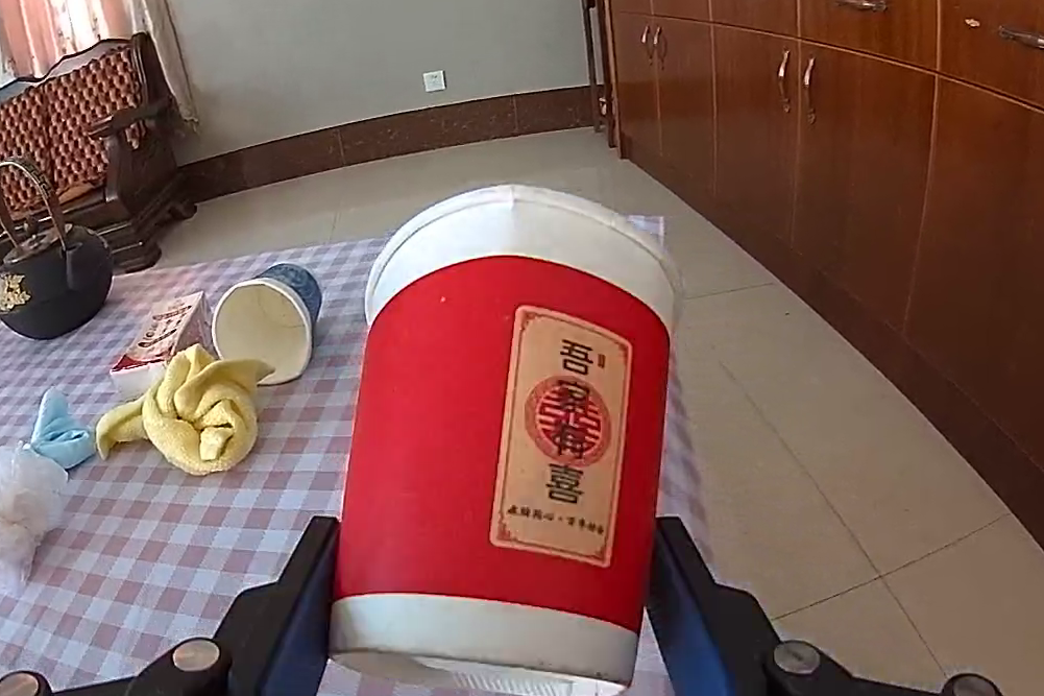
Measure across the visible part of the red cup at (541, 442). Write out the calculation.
Actual size ~ 5.3 cm
Endpoints: (352, 421), (662, 456)
Apparent size = sqrt((662 - 352)**2 + (456 - 421)**2) = 312 px
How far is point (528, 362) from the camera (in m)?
0.099
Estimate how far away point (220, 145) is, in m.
2.526
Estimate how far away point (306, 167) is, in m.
2.635
